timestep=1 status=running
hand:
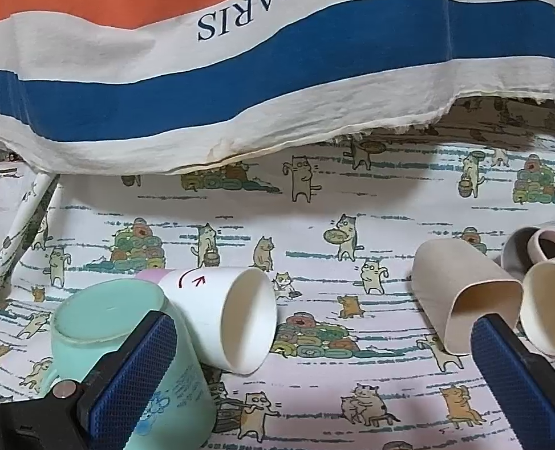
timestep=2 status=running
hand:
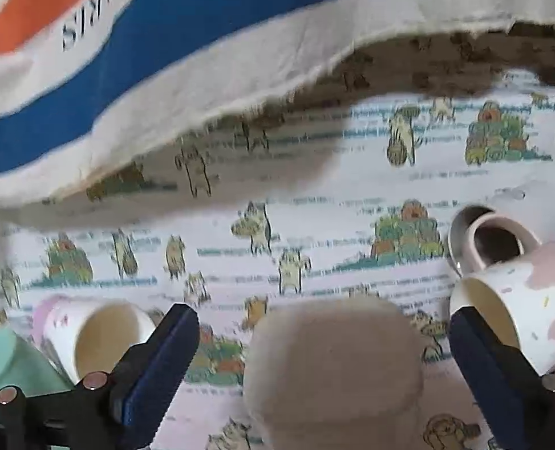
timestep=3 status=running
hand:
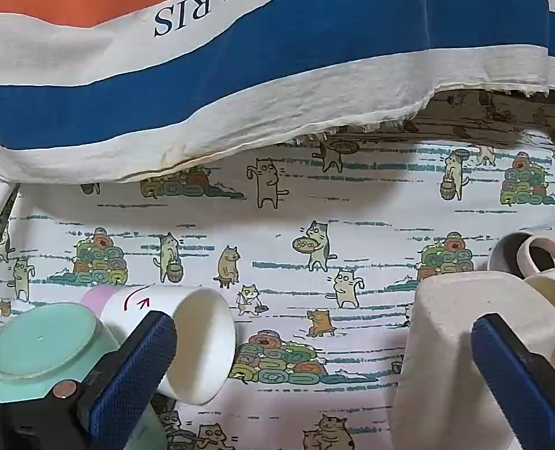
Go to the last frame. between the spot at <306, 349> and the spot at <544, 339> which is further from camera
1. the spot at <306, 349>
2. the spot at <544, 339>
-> 1
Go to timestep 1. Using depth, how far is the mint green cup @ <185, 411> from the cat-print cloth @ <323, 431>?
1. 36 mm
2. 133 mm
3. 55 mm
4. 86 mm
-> 4
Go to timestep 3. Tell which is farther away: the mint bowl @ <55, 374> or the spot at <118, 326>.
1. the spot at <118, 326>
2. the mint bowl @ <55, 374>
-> 1
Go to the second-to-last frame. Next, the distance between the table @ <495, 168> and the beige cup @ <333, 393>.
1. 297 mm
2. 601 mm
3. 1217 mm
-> 1
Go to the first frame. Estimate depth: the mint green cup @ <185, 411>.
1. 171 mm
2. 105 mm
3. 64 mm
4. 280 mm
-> 1
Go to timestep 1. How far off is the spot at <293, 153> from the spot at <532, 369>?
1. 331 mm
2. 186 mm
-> 1
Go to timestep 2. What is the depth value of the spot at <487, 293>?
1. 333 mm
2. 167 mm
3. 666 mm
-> 2
